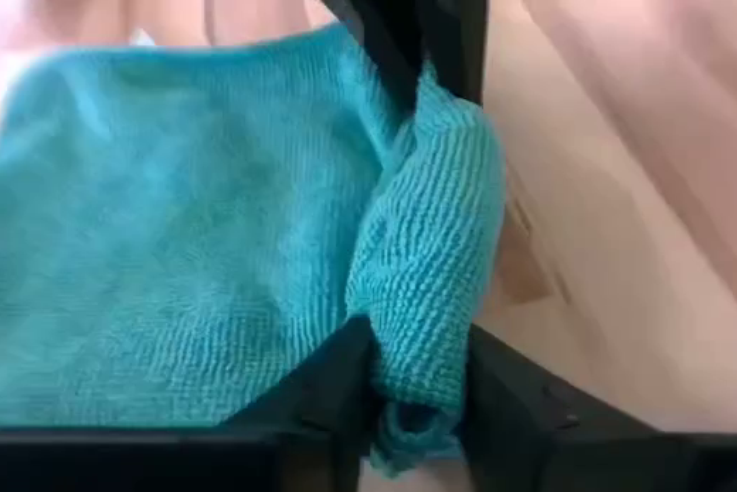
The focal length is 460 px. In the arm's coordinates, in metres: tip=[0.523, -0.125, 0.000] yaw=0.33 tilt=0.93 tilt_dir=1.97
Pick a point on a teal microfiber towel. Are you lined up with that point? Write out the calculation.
Teal microfiber towel: pixel (210, 204)
Going straight down, the gripper lands at: (416, 339)
Gap right in the picture ≈ -0.059 m
Gap up in the picture ≈ 0.044 m
Picture right, in the arm's axes = (cos(yaw), sin(yaw)) = (cos(0.33), sin(0.33)) = (0.946, 0.324)
Picture up, in the arm's axes = (-sin(yaw), cos(yaw)) = (-0.324, 0.946)
Move = gap right · picture right + gap up · picture up = -0.059 · (0.946, 0.324) + 0.044 · (-0.324, 0.946) = (-0.070, 0.023) m
Goal = tip + move = (0.523, -0.125) + (-0.070, 0.023) = (0.453, -0.102) m
Distance to move = √((-0.070)² + 0.023²) = 0.074 m
Lined up (within 0.02 m)? 0.074 ≥ 0.02, so no
